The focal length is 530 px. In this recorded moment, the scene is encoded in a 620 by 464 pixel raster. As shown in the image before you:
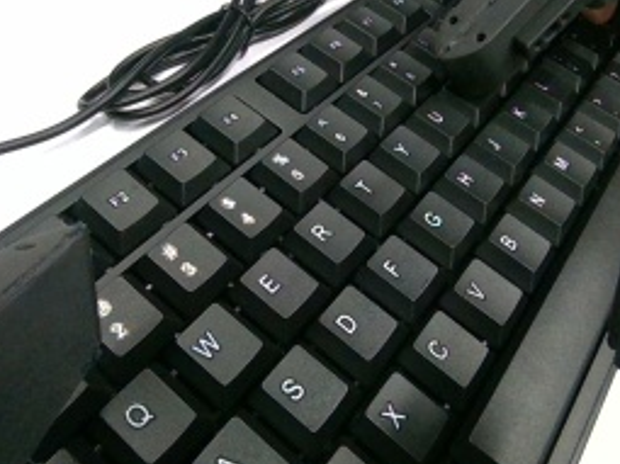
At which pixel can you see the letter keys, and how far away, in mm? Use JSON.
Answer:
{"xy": [346, 324], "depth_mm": 117}

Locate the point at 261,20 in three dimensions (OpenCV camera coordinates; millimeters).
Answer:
(-18, -78, 190)

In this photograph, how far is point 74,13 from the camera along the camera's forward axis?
0.624ft

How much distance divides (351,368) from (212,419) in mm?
31

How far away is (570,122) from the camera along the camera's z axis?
0.169 meters

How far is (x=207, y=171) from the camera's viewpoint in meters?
0.133

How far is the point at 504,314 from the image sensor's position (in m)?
0.126

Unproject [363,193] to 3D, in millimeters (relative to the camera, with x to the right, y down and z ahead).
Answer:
(14, -10, 137)

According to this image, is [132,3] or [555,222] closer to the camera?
[555,222]

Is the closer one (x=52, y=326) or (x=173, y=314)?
(x=52, y=326)

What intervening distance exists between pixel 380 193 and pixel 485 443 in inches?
2.48

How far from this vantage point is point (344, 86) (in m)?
0.163

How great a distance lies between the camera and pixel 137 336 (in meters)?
0.108

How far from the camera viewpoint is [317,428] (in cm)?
10.4

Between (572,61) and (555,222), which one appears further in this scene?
(572,61)

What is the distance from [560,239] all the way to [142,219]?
10.9cm

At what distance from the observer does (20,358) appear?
6.7 cm
